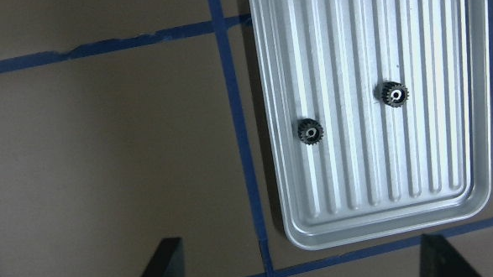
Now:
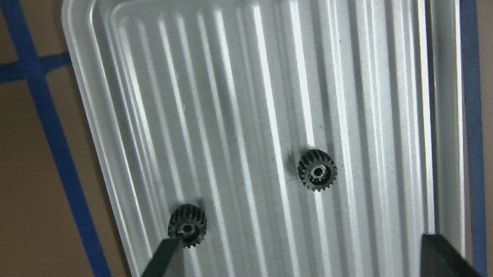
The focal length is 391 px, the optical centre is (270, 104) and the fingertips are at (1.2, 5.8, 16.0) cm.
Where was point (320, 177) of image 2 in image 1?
[397, 98]
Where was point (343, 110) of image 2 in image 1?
[411, 55]
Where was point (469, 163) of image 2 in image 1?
[492, 94]
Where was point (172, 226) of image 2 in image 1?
[301, 131]
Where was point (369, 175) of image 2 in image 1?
[427, 100]
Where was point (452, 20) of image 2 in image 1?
out of view
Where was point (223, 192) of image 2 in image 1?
[332, 110]
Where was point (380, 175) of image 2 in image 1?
[434, 99]
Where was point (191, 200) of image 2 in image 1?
[311, 115]
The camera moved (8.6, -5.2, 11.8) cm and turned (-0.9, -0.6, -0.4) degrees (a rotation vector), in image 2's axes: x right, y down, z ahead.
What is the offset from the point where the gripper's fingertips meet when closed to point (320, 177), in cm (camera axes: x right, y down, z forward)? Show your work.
Match in image 1: (397, 98)
Lens distortion: small
Without the rotation = (397, 98) rotated by (0.9, 0.6, 0.4) degrees = (402, 93)
Disparity in y = 93 - 177 = -84 px
Pixels from centre = 93 - 104 = -11 px
Depth = (focal length · move down - pixels from centre · move ahead) / disparity = (391 · (-5.2) - (-11) · 11.8) / (-84) = (-2033.2 - (-129.8)) / (-84) = -1903.4 / (-84) = 22.7 cm
Right of the camera = (x - centre x) · depth / focal length = (320 - 270) · 22.7 / 391 = 2.9 cm
Down from the camera = (y - centre y) · depth / focal length = (177 - 104) · 22.7 / 391 = 4.2 cm
From the fingertips = (right, down, depth) - fingertips = (2.9, 4.2, 22.7) - (1.2, 5.8, 16.0) = (1.7, -1.6, 6.7) cm
Between the fingers? no
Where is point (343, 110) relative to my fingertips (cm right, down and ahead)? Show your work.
Match in image 1: (411, 55)
Lens distortion: small
Without the rotation = (411, 55) rotated by (0.9, 0.6, 0.4) degrees = (416, 50)
Disparity in x = 416 - 343 = 73 px
Pixels from centre = 416 - 270 = 146 px
Depth = (focal length · move right - pixels from centre · move ahead) / disparity = (391 · 8.6 - 146 · 11.8) / 73 = (3362.6 - 1722.8) / 73 = 1639.8 / 73 = 22.5 cm
Right of the camera = (x - centre x) · depth / focal length = (343 - 270) · 22.5 / 391 = 4.2 cm
Down from the camera = (y - centre y) · depth / focal length = (110 - 104) · 22.5 / 391 = 0.3 cm
From the fingertips = (right, down, depth) - fingertips = (4.2, 0.3, 22.5) - (1.2, 5.8, 16.0) = (3.0, -5.5, 6.5) cm
Between the fingers? no
